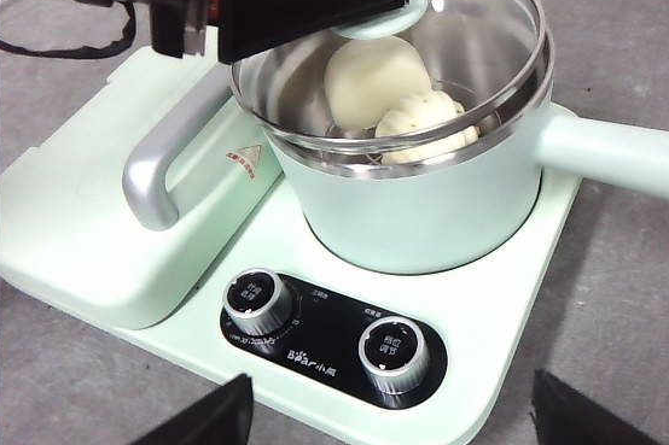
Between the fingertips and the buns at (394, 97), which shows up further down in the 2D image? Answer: The fingertips are further down in the 2D image.
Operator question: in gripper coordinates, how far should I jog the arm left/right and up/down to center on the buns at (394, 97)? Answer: Shift 0.2 cm to the right and 4.6 cm up.
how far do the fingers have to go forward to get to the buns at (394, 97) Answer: 22.5 cm or so.
